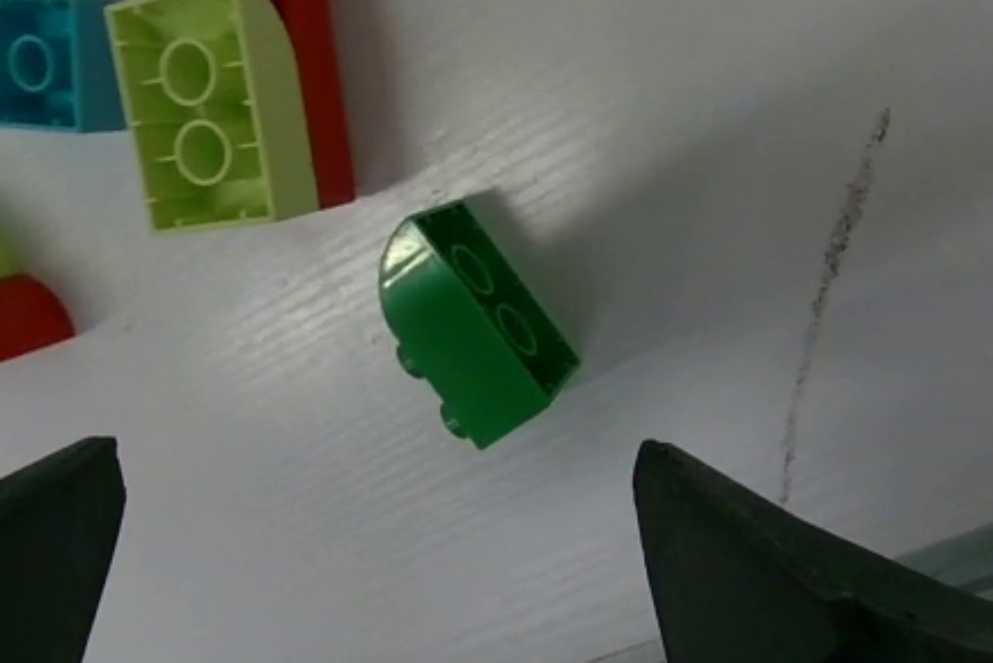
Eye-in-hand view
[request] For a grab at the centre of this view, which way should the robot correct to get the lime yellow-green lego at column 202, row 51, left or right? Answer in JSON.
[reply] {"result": "left"}
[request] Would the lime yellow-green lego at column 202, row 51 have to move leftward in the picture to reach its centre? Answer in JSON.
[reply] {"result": "no"}
